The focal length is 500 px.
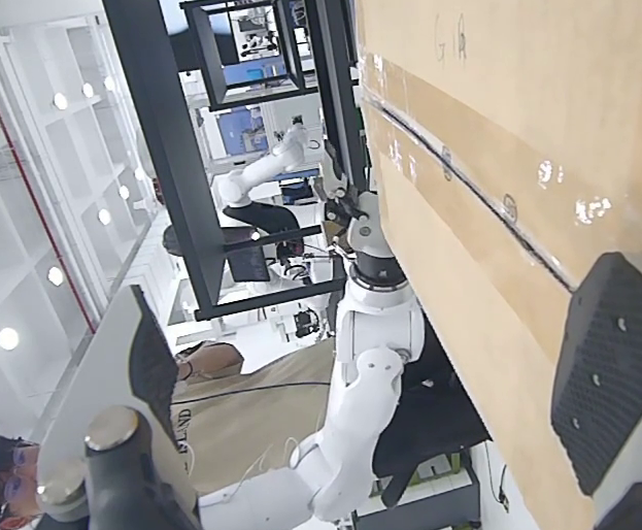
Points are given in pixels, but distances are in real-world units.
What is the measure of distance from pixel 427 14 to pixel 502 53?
63mm

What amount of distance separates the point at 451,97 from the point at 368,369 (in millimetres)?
473

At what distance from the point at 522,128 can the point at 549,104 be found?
1.6 centimetres

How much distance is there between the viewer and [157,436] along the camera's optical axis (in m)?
0.09

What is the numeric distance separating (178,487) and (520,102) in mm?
116

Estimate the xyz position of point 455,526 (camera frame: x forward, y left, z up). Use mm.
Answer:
(2418, -640, -1303)

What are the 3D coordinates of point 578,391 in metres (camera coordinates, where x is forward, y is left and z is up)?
(0.090, -0.048, -0.026)

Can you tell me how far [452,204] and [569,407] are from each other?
4.73 inches

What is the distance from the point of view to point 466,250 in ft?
0.65

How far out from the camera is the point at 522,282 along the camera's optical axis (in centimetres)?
15.3

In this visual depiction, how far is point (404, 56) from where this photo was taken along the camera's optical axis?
0.23 metres

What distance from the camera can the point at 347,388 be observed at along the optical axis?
62.3 cm

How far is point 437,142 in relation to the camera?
202 mm

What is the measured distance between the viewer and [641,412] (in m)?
0.07

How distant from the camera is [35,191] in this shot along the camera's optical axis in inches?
176.14

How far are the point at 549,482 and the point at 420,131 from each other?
0.15 metres

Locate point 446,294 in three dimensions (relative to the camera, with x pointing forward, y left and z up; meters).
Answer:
(0.246, -0.061, -0.019)

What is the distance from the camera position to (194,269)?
3.095 feet
